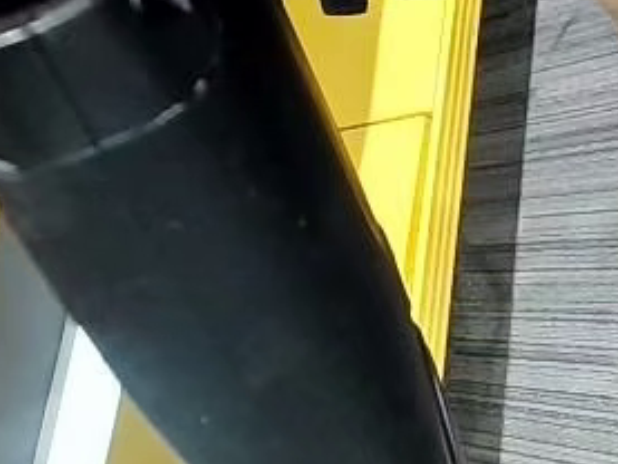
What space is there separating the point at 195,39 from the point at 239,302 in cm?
3.0

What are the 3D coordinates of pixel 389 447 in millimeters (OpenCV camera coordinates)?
(12, 31, 100)

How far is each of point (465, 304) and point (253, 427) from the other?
0.710 m

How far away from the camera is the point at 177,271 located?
76 millimetres

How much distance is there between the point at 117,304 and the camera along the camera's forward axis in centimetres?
8.0

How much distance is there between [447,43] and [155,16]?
24.70 inches

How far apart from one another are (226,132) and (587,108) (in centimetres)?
73.1

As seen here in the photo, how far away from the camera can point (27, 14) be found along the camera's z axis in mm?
62

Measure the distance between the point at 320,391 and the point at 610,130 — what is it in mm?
692

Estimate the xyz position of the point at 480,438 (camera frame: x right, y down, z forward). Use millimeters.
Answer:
(181, 214, 721)

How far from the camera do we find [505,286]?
0.740m

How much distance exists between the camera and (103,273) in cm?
7.7

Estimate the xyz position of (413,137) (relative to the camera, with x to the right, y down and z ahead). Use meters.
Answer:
(0.100, -0.093, 0.635)

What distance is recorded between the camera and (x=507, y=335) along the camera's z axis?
0.725 m

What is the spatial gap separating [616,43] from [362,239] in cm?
73.4

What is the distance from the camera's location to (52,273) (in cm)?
7.9

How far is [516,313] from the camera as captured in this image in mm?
724

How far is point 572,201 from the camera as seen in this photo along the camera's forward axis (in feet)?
2.316
